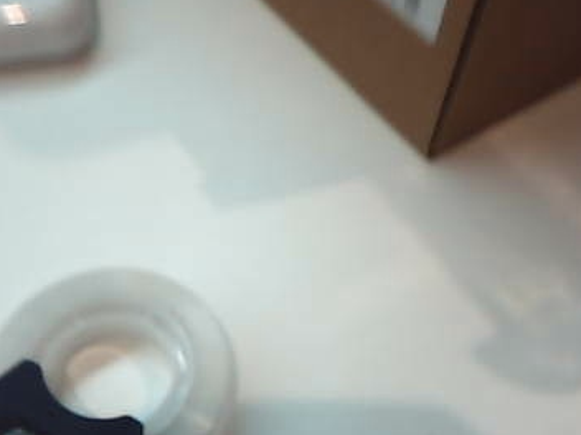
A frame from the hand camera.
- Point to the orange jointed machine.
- Not in view
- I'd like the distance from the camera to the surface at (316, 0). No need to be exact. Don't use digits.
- Two hundred seven millimetres
